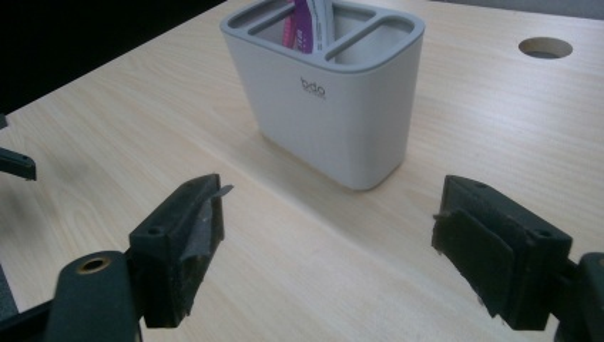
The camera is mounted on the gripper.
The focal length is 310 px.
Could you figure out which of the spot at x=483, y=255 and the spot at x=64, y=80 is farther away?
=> the spot at x=64, y=80
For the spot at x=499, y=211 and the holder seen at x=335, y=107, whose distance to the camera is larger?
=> the holder seen at x=335, y=107
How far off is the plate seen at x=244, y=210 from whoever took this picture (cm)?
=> plate not visible
